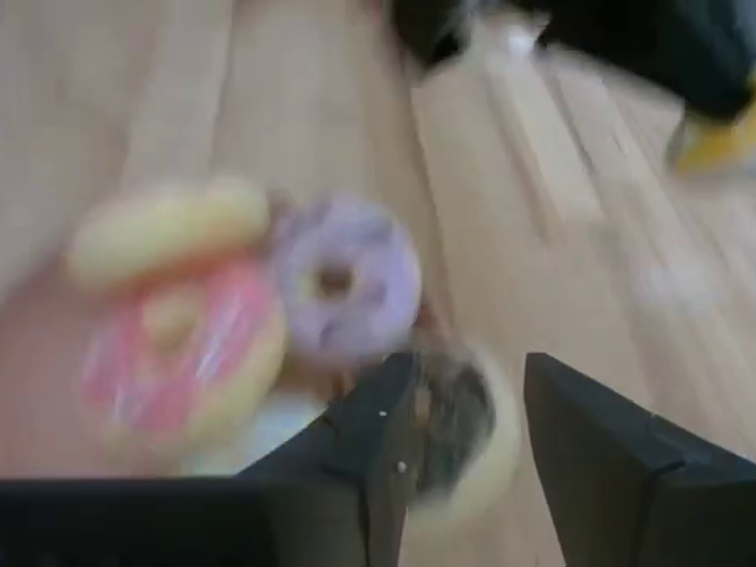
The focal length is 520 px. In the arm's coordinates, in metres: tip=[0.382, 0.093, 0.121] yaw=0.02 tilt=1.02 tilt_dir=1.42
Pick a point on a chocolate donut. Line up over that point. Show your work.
Chocolate donut: at (457, 418)
Where the gripper would land: (372, 519)
Error right in the image ~ 0.016 m
Error up in the image ~ 0.019 m
Image right, in the arm's axes = (cos(yaw), sin(yaw)) = (cos(0.02), sin(0.02)) = (1.000, 0.020)
Image up, in the arm's axes = (-sin(yaw), cos(yaw)) = (-0.020, 1.000)
Move = error right * image right + error up * image up = 0.016 * (1.000, 0.020) + 0.019 * (-0.020, 1.000) = (0.016, 0.019) m
Goal = tip + move = (0.382, 0.093) + (0.016, 0.019) = (0.398, 0.112) m
Distance to move = sqrt(0.016**2 + 0.019**2) = 0.025 m
Lined up already (within 0.02 m)? 0.025 >= 0.02, so no
